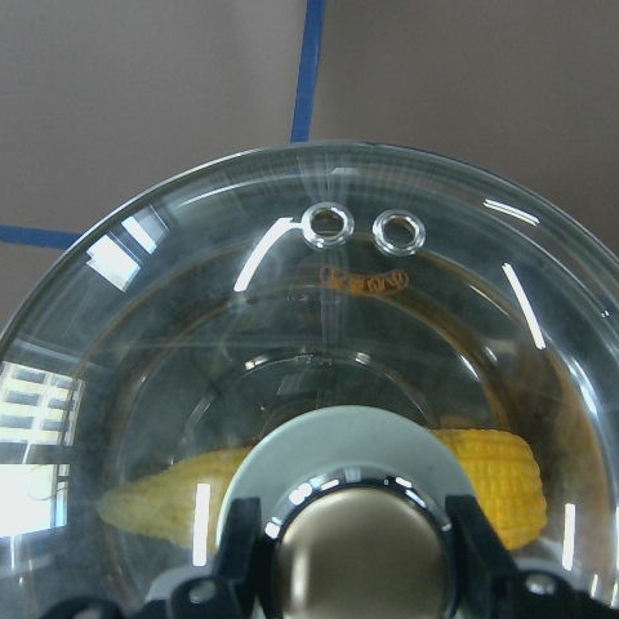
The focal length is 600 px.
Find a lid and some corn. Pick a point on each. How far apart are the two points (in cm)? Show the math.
Lid: pixel (276, 284), depth ≈ 22.7 cm
Corn: pixel (498, 461), depth ≈ 22.8 cm
Offset in the image plane ≈ 10.8 cm
Depth offset = 22.8 - 22.7 = 0.1 cm
Distance = sqrt(offset in the image plane^2 + depth offset^2) = sqrt(10.8^2 + 0.1^2) = 10.8 cm
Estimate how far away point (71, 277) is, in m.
0.201
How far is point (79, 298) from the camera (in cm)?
20.4
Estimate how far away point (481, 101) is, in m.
0.353
